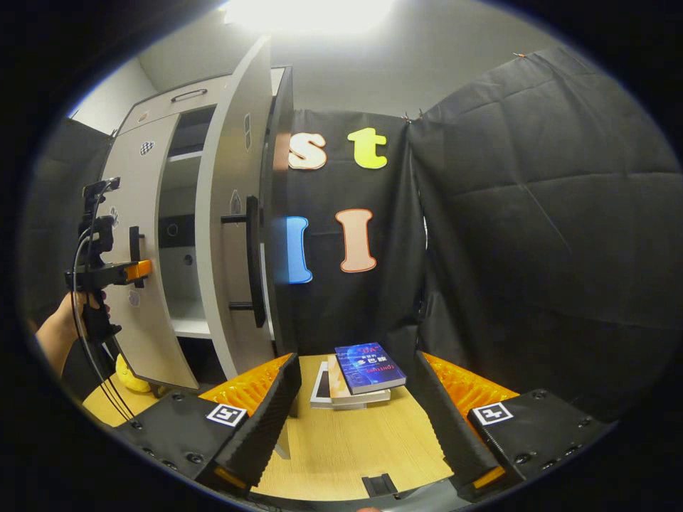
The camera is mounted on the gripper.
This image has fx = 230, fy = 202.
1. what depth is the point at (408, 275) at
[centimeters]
Somewhere near 50.5 centimeters.
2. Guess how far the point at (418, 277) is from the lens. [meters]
The camera is 0.496 meters from the point at (418, 277).
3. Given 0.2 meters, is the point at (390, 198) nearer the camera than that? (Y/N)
N
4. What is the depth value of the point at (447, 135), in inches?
It's roughly 13.9 inches from the lens.
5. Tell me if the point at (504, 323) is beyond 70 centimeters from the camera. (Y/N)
N
